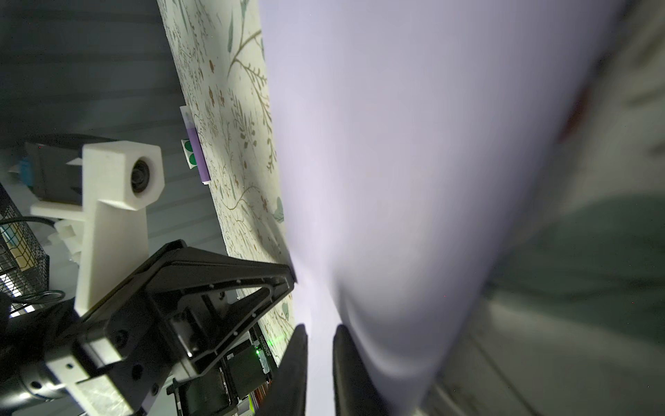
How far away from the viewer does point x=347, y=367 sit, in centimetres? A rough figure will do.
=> 7
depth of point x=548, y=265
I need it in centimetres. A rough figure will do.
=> 4
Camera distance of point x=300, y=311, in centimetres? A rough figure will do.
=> 16
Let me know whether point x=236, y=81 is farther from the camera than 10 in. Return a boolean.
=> false
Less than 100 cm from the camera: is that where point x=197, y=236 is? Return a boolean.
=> true
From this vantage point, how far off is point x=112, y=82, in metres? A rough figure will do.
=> 0.42
